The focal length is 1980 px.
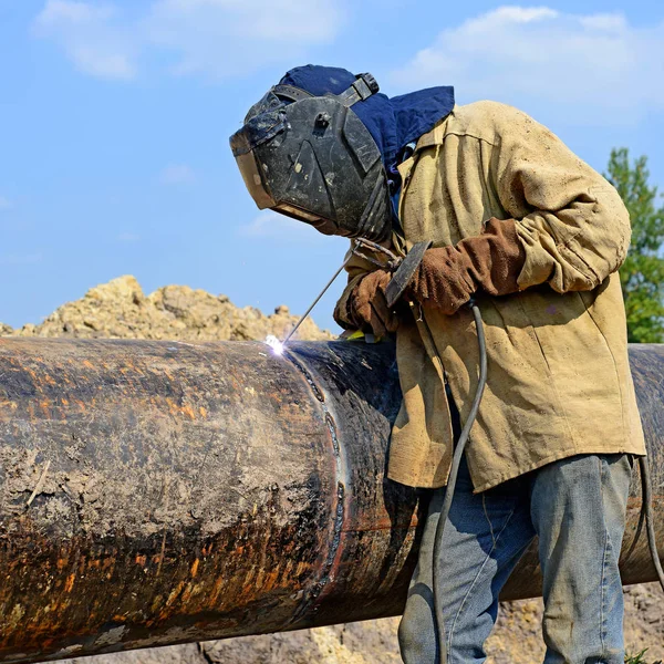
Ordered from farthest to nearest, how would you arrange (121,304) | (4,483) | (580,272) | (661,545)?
(121,304) > (661,545) > (580,272) > (4,483)

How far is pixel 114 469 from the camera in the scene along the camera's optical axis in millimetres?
4641

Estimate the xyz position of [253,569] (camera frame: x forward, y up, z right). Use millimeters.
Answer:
(5098, -613, -201)

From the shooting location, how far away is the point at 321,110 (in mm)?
5609

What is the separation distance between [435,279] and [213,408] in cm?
74

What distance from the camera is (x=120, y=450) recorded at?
184 inches

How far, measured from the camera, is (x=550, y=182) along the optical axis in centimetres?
523

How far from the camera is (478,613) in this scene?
5551 mm

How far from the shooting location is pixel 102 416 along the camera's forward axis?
15.5ft

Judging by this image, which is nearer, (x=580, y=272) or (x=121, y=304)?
(x=580, y=272)

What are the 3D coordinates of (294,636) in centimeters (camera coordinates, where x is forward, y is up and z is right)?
(942, -145, -18)

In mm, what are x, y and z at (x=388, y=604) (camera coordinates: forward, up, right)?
(5937, -820, 171)

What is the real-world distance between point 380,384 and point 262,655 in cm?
375

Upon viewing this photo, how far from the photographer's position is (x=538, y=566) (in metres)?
6.34

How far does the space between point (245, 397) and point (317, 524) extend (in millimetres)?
388

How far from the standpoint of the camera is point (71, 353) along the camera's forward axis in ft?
16.6

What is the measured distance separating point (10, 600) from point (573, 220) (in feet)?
5.90

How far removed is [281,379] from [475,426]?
0.55 meters

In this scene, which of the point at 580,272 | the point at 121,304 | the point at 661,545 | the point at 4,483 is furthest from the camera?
the point at 121,304

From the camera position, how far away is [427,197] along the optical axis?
5719 millimetres

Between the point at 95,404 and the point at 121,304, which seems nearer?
the point at 95,404

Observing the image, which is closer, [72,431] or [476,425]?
[72,431]

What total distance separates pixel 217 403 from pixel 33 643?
0.80 m
